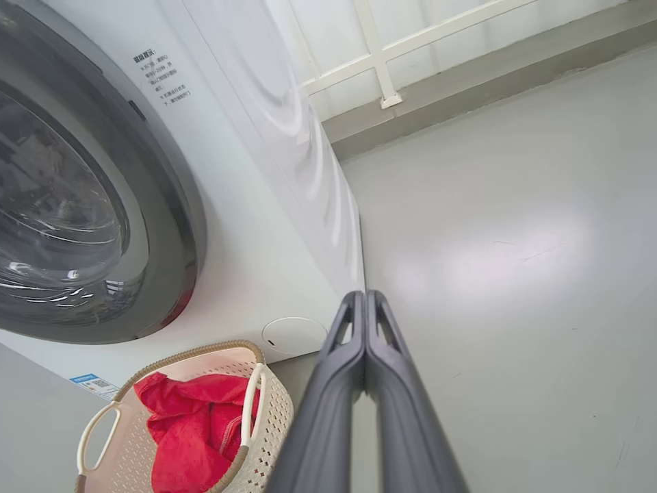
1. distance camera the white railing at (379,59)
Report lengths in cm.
123.4 cm.
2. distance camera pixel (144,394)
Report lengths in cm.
50.0 cm.
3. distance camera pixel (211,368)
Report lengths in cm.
61.1 cm.
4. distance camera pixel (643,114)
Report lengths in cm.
79.3 cm.
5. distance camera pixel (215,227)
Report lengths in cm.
45.5 cm.
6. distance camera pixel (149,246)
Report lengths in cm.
43.1 cm.
